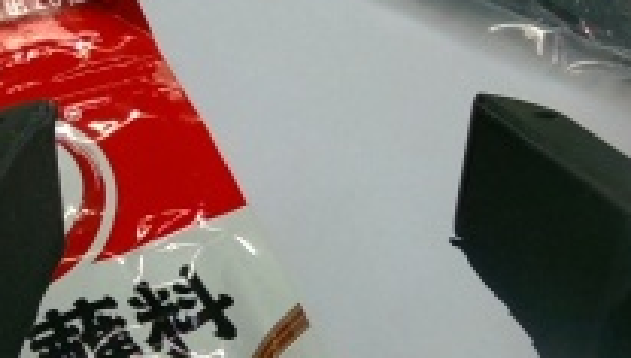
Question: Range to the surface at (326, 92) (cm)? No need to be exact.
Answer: 26 centimetres

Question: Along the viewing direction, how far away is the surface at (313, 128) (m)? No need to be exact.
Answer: 0.25 metres

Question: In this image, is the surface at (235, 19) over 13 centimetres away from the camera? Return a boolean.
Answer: True

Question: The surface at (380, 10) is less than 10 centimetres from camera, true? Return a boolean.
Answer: False

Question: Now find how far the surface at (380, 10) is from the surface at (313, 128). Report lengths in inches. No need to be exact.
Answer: 4 inches

